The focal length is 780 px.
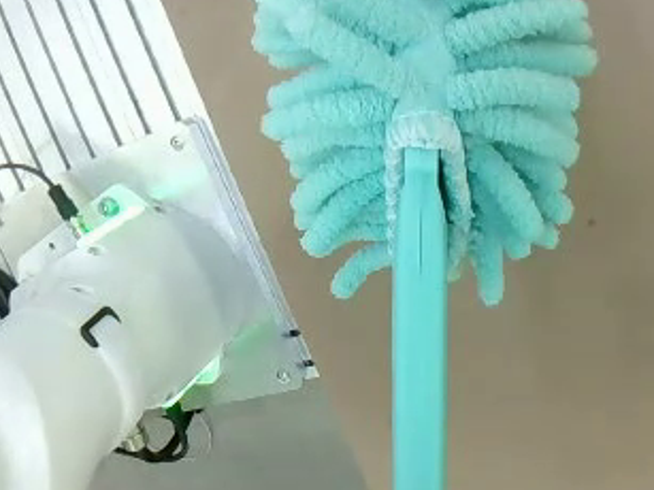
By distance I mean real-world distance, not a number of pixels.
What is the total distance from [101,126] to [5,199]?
0.150 metres

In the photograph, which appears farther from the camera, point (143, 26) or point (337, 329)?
point (143, 26)

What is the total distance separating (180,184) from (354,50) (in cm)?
48.1

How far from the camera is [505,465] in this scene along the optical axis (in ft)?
1.495

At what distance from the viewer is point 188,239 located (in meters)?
0.571

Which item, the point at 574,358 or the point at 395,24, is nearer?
the point at 395,24

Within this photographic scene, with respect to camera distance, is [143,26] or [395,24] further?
[143,26]

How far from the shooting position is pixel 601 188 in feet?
1.211

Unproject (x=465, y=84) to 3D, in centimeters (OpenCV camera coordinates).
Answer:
(2.4, -2.9, 13.4)

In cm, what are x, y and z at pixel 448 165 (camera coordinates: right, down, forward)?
(2.1, -1.4, 13.1)

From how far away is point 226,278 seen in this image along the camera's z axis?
57.0 cm

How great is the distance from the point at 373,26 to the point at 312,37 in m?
0.011

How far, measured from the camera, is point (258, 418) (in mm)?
1444

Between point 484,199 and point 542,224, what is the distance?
0.040 feet

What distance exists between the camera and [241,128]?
16.99 inches

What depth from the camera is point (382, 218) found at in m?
0.147

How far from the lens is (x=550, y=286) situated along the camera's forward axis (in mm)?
400

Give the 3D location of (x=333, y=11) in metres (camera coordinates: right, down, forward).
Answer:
(0.001, -0.044, 0.142)

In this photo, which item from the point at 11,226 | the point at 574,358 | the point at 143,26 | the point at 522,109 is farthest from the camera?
the point at 11,226

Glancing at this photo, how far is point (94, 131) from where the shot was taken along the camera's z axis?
0.622 metres

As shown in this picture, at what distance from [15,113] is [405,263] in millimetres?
603

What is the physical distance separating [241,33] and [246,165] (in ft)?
0.250

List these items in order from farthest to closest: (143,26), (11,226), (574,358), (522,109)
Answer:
(11,226) > (143,26) > (574,358) > (522,109)
